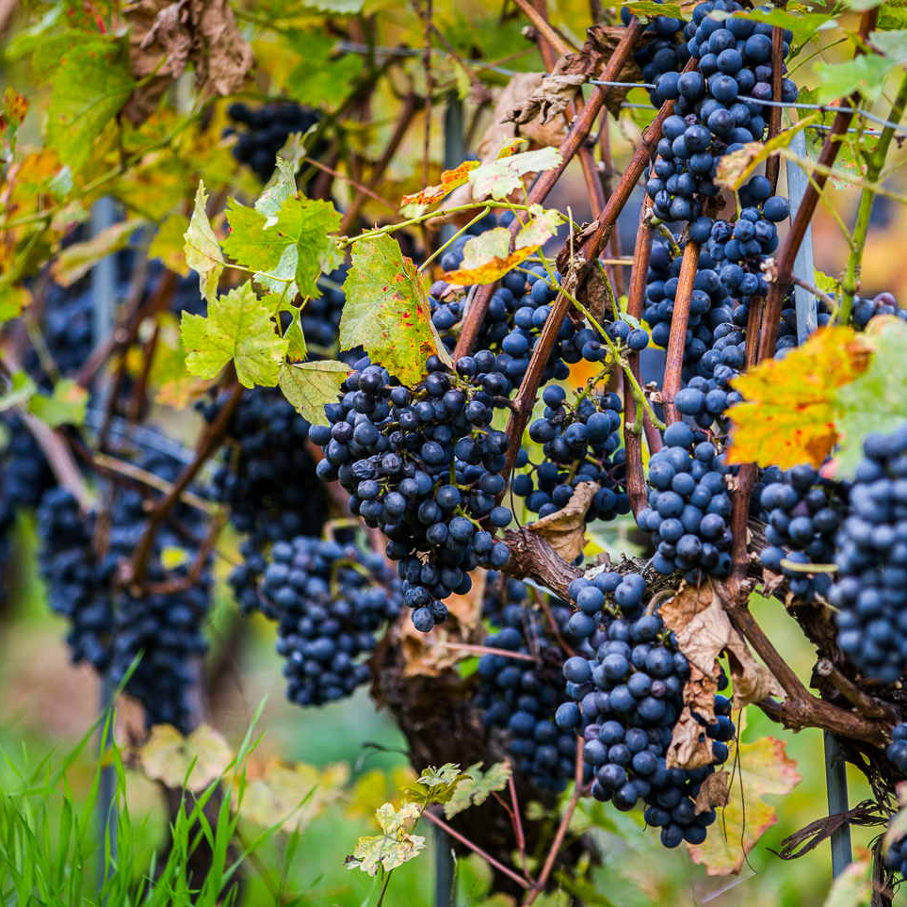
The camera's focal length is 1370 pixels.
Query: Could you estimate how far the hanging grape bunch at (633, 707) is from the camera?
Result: 737 mm
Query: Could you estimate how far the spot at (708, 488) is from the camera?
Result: 746 mm
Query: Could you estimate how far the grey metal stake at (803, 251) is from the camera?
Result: 805 mm
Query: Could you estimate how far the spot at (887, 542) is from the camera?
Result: 624 mm
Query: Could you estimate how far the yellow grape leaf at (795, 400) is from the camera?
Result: 686 mm
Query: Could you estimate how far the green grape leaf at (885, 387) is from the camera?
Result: 668 mm
